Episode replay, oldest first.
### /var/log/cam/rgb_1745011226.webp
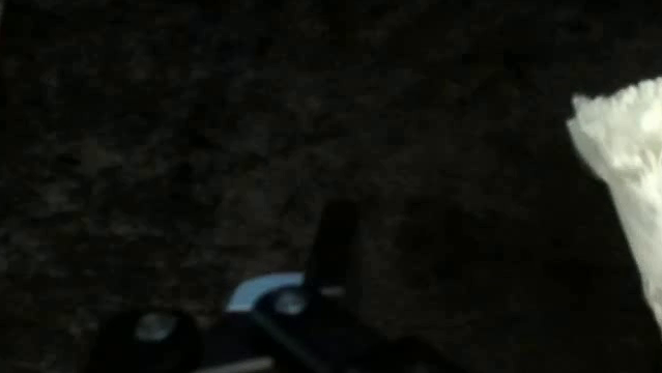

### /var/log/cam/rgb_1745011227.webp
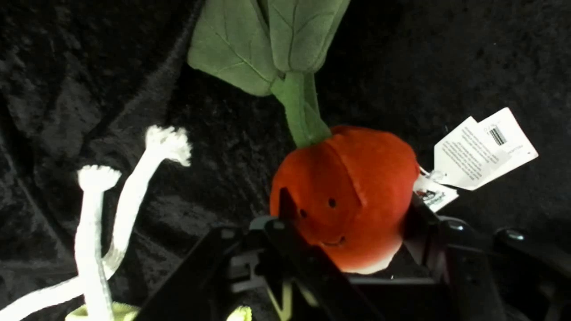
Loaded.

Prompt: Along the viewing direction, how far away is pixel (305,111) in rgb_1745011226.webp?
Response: About 17.9 cm

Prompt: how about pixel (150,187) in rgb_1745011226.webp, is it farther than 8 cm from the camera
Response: Yep

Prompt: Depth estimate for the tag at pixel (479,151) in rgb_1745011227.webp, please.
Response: About 19.2 cm

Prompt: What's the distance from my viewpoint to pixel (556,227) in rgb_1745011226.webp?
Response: About 17.1 cm

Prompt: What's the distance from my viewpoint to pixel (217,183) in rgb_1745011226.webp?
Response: About 18.8 cm

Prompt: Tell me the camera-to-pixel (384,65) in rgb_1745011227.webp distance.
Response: About 19.4 cm

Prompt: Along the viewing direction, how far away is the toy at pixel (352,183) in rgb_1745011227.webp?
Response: About 13.2 cm

